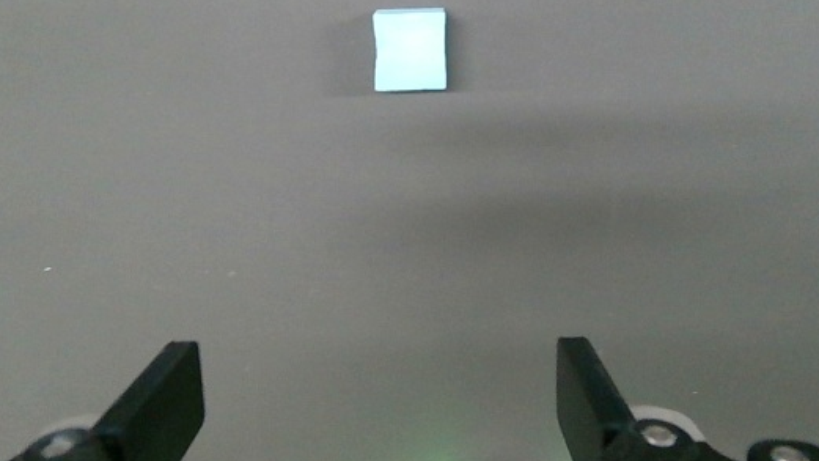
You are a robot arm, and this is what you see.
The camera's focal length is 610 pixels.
**Question:** What gripper opening do I need for the light blue foam cube? Use inches. A rough figure will do.
**Answer:** approx. 2 in

**Question:** The light blue foam cube is how far from the camera? Use inches. A rough figure will do.
**Answer:** approx. 19 in

